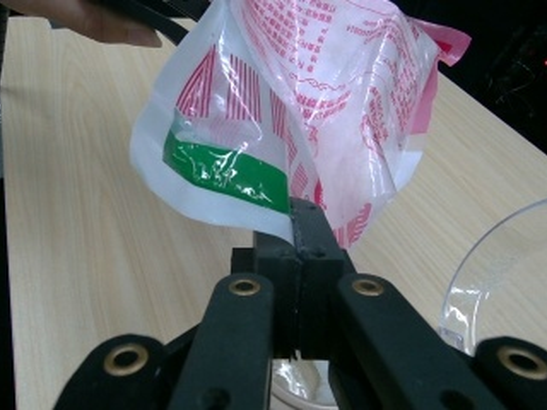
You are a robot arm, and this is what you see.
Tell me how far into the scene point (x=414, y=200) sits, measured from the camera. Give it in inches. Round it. 15 in
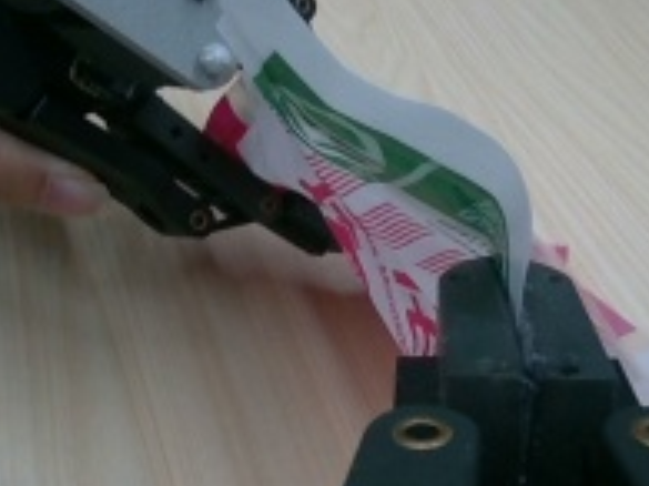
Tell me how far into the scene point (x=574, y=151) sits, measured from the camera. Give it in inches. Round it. 14 in
